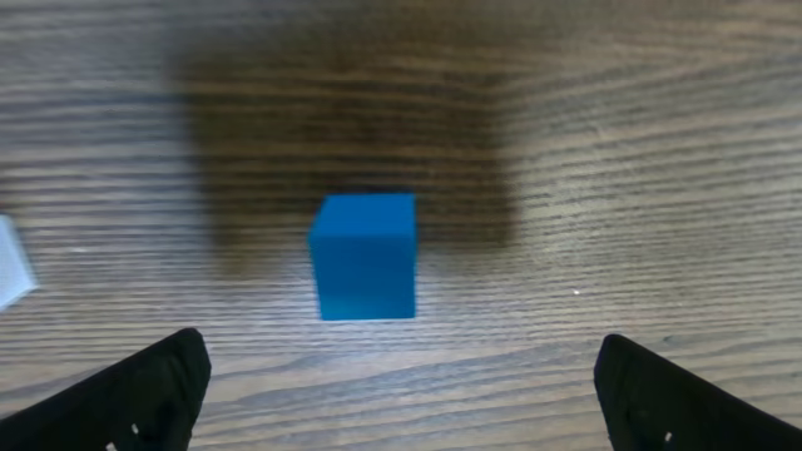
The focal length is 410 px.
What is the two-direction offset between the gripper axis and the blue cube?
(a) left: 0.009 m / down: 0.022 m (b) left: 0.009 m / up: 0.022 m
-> (b)
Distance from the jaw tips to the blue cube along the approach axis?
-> 0.011 m
